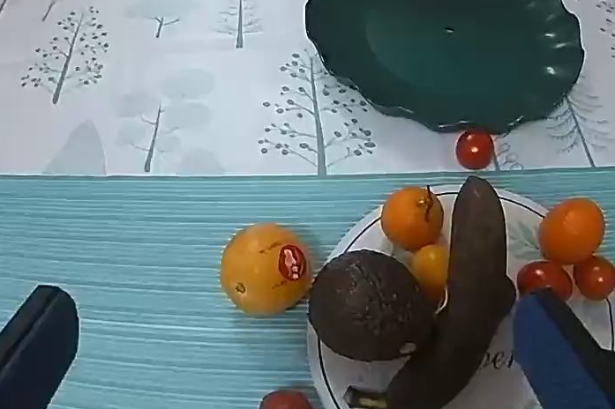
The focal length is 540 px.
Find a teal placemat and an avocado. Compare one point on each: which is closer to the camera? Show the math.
Teal placemat: pixel (81, 250), depth ~ 35.2 cm
Avocado: pixel (368, 303), depth ~ 26.5 cm
Comparison: 26.5 < 35.2
Closer: avocado
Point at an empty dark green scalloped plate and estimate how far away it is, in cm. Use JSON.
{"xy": [443, 34], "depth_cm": 45.2}
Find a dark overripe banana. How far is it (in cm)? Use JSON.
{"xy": [456, 303], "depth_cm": 26.6}
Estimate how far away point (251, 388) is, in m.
0.29
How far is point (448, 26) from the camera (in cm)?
45.7
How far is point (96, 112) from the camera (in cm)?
42.9
